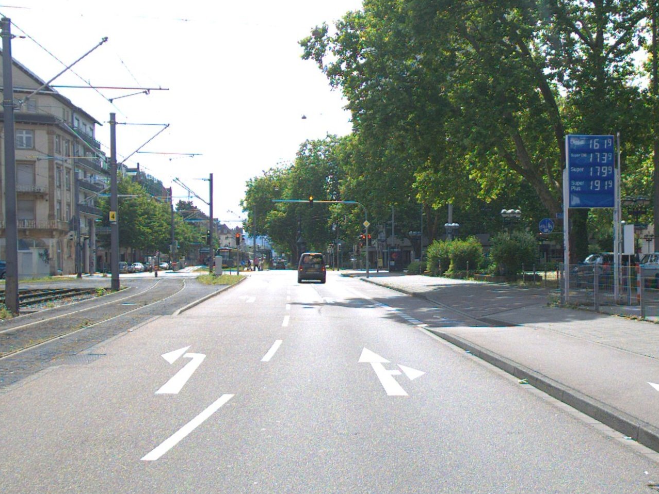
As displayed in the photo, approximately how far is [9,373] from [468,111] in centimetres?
2857

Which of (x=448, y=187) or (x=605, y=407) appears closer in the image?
(x=605, y=407)

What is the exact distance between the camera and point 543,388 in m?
9.67

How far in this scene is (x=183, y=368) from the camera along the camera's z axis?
1128cm

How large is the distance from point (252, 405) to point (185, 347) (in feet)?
18.5

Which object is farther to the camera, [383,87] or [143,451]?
[383,87]

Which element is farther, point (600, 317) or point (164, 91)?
point (164, 91)

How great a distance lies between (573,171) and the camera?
2176cm

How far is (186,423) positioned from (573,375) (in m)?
4.77

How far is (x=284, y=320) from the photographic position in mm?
19807

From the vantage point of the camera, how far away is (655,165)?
127 ft

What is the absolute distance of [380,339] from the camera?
1556 cm

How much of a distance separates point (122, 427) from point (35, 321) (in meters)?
13.4

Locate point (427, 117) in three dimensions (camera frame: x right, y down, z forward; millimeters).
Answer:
(4318, -5488, 36767)

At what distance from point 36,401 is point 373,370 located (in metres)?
4.31

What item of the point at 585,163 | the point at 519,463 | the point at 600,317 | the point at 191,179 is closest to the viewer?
the point at 519,463

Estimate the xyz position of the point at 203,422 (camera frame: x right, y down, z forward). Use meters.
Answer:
(-1.15, 1.53, 7.70)

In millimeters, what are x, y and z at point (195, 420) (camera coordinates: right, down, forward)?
(-1244, 1540, 7881)

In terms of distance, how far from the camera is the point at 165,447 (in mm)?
6818

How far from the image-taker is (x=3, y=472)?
6097 millimetres

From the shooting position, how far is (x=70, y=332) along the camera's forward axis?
16.9 m

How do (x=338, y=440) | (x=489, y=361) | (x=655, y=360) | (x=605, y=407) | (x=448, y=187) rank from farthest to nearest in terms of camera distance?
(x=448, y=187)
(x=489, y=361)
(x=655, y=360)
(x=605, y=407)
(x=338, y=440)

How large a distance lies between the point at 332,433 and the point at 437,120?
30.3 metres
